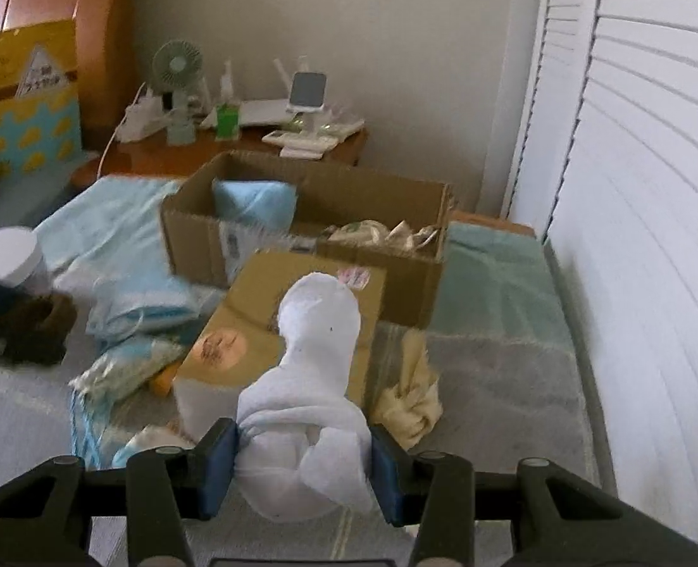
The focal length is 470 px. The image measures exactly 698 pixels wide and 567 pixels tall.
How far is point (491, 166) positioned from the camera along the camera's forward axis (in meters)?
1.005

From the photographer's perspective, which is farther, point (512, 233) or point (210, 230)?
point (512, 233)

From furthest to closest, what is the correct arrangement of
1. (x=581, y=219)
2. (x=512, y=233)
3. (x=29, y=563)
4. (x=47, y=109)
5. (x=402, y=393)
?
(x=47, y=109) → (x=512, y=233) → (x=581, y=219) → (x=402, y=393) → (x=29, y=563)

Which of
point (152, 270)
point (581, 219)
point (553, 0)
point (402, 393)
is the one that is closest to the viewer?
point (402, 393)

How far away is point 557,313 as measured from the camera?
0.391m

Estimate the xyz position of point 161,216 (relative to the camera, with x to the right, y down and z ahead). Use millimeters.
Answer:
(-147, -56, 352)

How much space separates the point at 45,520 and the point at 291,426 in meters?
0.079

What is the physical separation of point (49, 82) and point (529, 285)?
0.928 m

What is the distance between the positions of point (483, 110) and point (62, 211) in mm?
837

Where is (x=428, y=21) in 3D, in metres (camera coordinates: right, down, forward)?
(0.177, -0.550, 0.875)

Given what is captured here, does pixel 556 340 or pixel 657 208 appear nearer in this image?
pixel 657 208

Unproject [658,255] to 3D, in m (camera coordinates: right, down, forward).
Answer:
(0.212, -0.023, 0.273)

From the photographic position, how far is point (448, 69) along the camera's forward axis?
3.029ft

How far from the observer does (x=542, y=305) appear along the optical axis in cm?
39.5

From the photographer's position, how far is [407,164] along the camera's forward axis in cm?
106.1

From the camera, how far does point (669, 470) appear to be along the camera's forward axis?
20.4cm

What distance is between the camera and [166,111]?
3.028 feet

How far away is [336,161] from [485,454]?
0.664 meters

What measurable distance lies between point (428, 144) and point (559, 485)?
1.015 meters

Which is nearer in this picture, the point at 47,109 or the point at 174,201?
the point at 174,201

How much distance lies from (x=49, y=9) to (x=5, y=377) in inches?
38.63

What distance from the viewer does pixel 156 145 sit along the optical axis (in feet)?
2.804

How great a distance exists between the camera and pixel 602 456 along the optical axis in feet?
0.913
